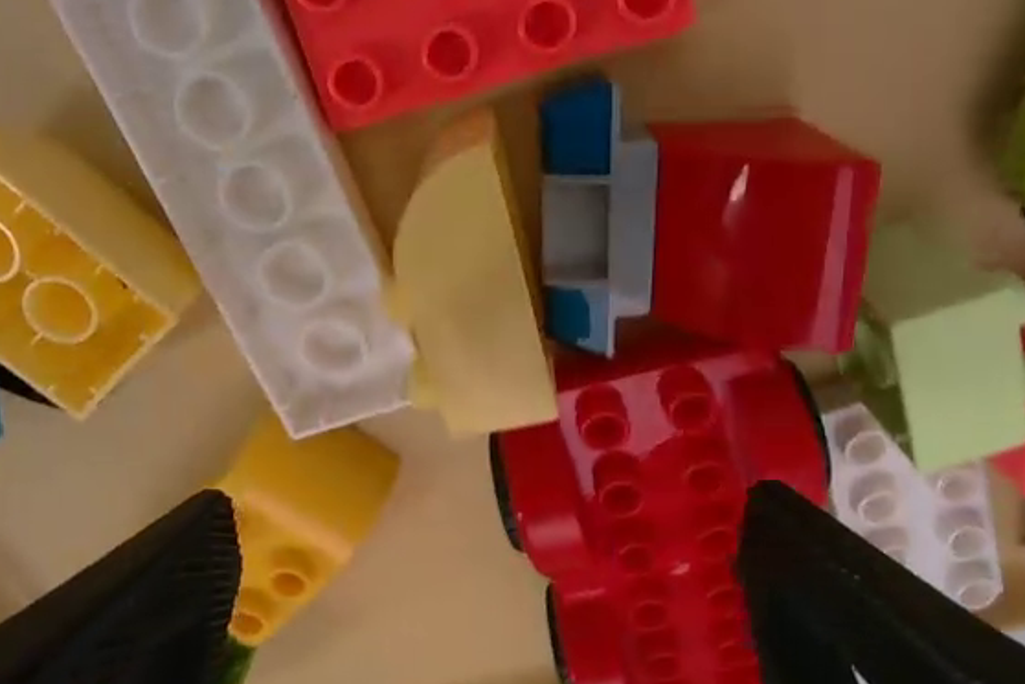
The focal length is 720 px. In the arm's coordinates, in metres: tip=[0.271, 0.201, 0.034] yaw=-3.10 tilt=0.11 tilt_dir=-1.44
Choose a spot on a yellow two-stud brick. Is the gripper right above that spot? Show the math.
Yellow two-stud brick: at (41, 262)
Where the gripper would land: (492, 397)
Error right in the picture ≈ -0.080 m
Error up in the picture ≈ 0.023 m
Picture right, in the arm's axes = (cos(yaw), sin(yaw)) = (cos(-3.10), sin(-3.10)) = (-0.999, -0.042)
Picture up, in the arm's axes = (-sin(yaw), cos(yaw)) = (0.042, -0.999)
Move = error right × picture right + error up × picture up = -0.080 × (-0.999, -0.042) + 0.023 × (0.042, -0.999) = (0.081, -0.020) m
New position = tip + move = (0.271, 0.201) + (0.081, -0.020) = (0.352, 0.181) m
Length of the move = √(0.081² + (-0.020)²) = 0.083 m
Lined up (within 0.02 m)? 0.083 ≥ 0.02, so no
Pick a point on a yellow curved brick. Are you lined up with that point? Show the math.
Yellow curved brick: at (473, 280)
Where the gripper would land: (492, 397)
Error right in the picture ≈ -0.003 m
Error up in the picture ≈ 0.023 m
Picture right, in the arm's axes = (cos(yaw), sin(yaw)) = (cos(-3.10), sin(-3.10)) = (-0.999, -0.042)
Picture up, in the arm's axes = (-sin(yaw), cos(yaw)) = (0.042, -0.999)
Move = error right × picture right + error up × picture up = -0.003 × (-0.999, -0.042) + 0.023 × (0.042, -0.999) = (0.004, -0.023) m
New position = tip + move = (0.271, 0.201) + (0.004, -0.023) = (0.275, 0.178) m
Length of the move = √(0.004² + (-0.023)²) = 0.023 m
Lined up (within 0.02 m)? 0.023 ≥ 0.02, so no
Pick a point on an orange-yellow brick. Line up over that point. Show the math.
Orange-yellow brick: at (304, 517)
Where the gripper would land: (492, 397)
Error right in the picture ≈ -0.041 m
Error up in the picture ≈ -0.038 m
Picture right, in the arm's axes = (cos(yaw), sin(yaw)) = (cos(-3.10), sin(-3.10)) = (-0.999, -0.042)
Picture up, in the arm's axes = (-sin(yaw), cos(yaw)) = (0.042, -0.999)
Move = error right × picture right + error up × picture up = -0.041 × (-0.999, -0.042) + (-0.038) × (0.042, -0.999) = (0.039, 0.040) m
New position = tip + move = (0.271, 0.201) + (0.039, 0.040) = (0.310, 0.241) m
Length of the move = √(0.039² + 0.040²) = 0.056 m
Lined up before moving (within 0.02 m)? 0.056 ≥ 0.02, so no
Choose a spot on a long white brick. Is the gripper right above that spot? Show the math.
Long white brick: at (225, 149)
Where the gripper would land: (492, 397)
Error right in the picture ≈ -0.048 m
Error up in the picture ≈ 0.041 m
Picture right, in the arm's axes = (cos(yaw), sin(yaw)) = (cos(-3.10), sin(-3.10)) = (-0.999, -0.042)
Picture up, in the arm's axes = (-sin(yaw), cos(yaw)) = (0.042, -0.999)
Move = error right × picture right + error up × picture up = -0.048 × (-0.999, -0.042) + 0.041 × (0.042, -0.999) = (0.050, -0.039) m
New position = tip + move = (0.271, 0.201) + (0.050, -0.039) = (0.321, 0.162) m
Length of the move = √(0.050² + (-0.039)²) = 0.063 m
Lined up (within 0.02 m)? 0.063 ≥ 0.02, so no
